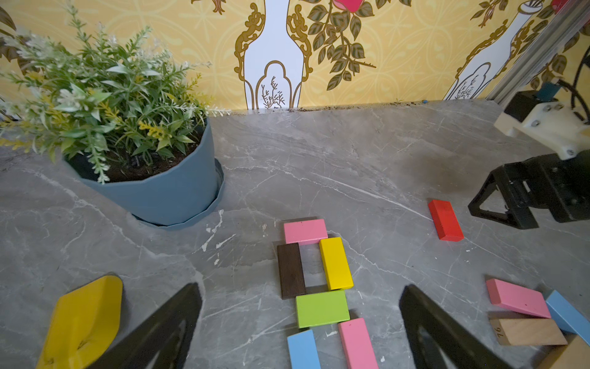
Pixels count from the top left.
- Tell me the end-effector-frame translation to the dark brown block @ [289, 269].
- 9 mm to the left; 125 mm down; 121 mm forward
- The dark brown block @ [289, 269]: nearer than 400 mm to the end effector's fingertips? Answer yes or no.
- Yes
